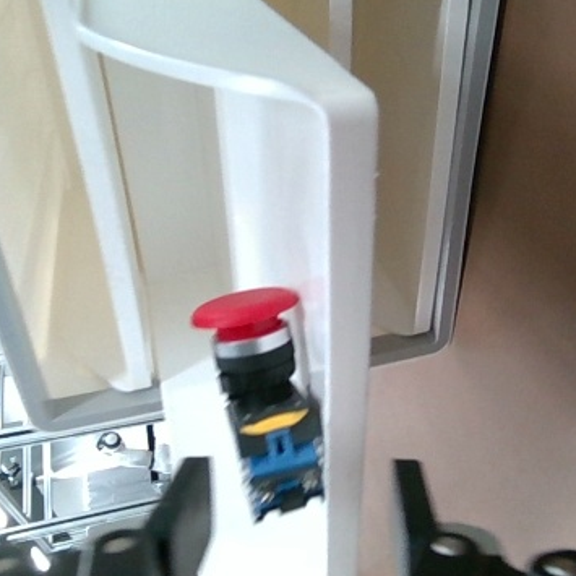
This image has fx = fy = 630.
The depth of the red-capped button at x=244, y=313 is 21.4 centimetres.
